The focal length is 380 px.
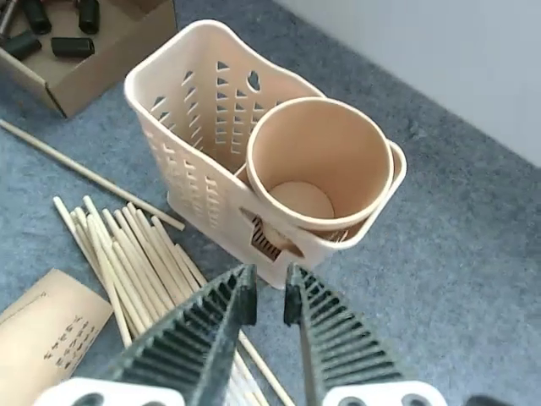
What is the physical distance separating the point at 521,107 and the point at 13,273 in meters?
0.49

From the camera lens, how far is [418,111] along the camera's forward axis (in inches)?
16.86

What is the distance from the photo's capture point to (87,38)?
372mm

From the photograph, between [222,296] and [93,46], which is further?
[93,46]

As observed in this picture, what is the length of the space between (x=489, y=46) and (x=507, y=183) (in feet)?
0.47

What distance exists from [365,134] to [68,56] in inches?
12.69

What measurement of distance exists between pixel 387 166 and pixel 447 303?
0.22m

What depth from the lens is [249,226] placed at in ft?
0.80

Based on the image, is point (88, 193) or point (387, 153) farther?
point (88, 193)

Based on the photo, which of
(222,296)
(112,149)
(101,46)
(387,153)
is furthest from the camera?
(101,46)

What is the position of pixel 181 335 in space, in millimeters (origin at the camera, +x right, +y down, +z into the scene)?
(-24, 32, 92)

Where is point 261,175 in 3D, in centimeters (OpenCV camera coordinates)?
(-1.2, -1.7, 23.5)

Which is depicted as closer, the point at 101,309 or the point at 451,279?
the point at 101,309

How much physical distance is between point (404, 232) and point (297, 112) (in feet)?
0.70

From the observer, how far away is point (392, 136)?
410 mm

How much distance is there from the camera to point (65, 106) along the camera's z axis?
340 millimetres

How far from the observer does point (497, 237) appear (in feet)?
1.26

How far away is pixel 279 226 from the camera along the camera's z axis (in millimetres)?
198

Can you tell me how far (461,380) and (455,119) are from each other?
10.66 inches

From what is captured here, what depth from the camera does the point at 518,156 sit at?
0.43 meters

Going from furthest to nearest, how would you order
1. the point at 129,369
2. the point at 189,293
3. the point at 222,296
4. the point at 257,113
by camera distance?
the point at 189,293
the point at 257,113
the point at 222,296
the point at 129,369

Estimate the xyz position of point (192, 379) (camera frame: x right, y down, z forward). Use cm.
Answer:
(-1.8, 3.7, 8.0)

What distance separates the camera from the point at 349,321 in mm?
98
